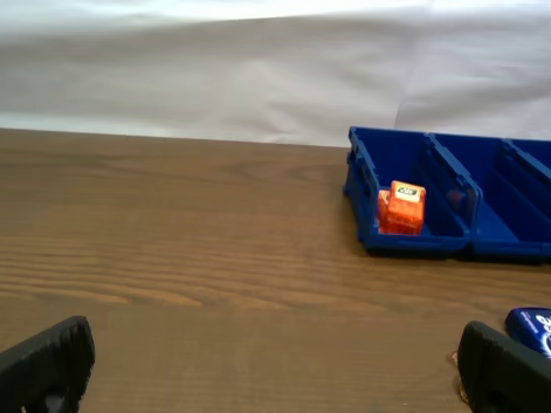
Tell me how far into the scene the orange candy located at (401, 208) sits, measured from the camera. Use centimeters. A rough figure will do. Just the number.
39

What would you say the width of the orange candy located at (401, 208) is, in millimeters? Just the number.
47

